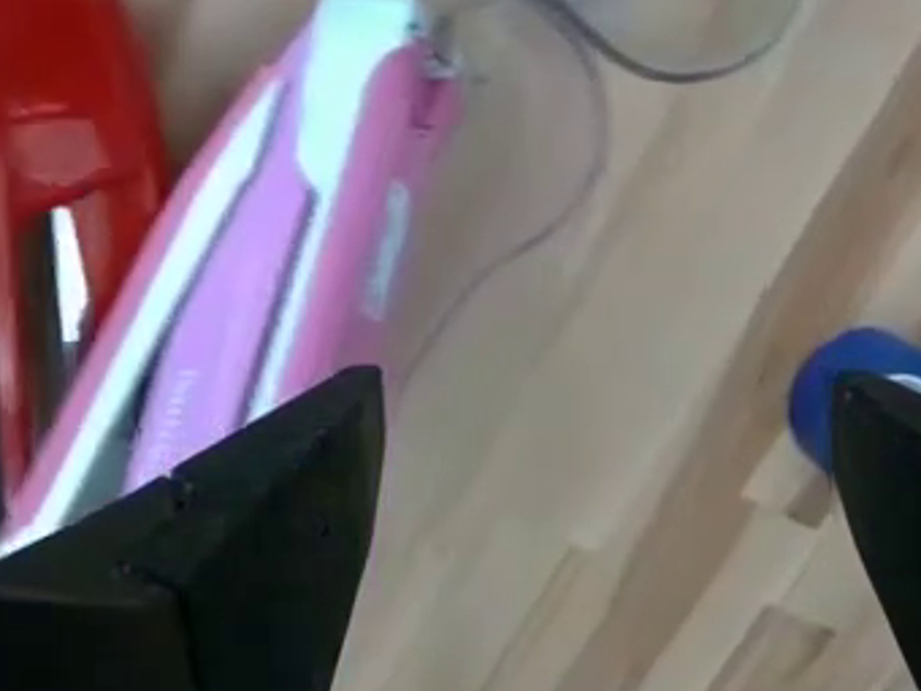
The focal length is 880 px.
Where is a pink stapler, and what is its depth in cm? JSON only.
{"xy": [253, 296], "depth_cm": 21.0}
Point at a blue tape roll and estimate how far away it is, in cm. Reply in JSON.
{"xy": [868, 350], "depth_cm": 33.6}
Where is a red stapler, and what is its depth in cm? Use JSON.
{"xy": [55, 147], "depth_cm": 22.3}
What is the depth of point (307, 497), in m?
0.077
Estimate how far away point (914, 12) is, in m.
0.315
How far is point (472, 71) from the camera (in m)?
0.286
